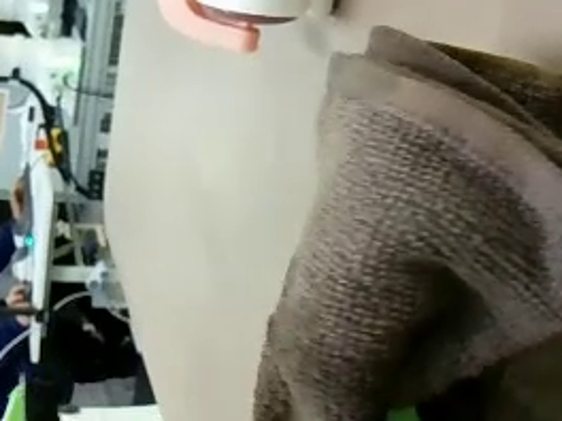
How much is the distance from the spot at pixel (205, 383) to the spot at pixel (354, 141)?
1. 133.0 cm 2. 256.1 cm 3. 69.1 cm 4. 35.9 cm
4
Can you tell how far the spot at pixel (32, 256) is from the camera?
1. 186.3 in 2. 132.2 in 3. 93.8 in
3
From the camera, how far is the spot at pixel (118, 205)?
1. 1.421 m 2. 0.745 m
2
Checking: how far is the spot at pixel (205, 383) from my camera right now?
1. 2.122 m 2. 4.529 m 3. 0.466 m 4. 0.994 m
3
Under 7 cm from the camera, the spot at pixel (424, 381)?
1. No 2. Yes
1
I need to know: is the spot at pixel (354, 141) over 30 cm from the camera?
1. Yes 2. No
2
